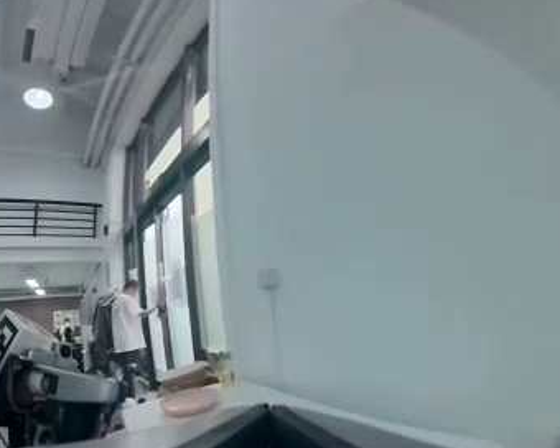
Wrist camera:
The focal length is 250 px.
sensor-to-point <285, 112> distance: 115.1 cm
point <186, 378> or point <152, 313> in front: Point <186, 378>
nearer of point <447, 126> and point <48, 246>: Point <447, 126>
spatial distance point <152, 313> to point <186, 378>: 224.3 cm
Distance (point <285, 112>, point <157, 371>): 349.1 cm
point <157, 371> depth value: 283.1 cm
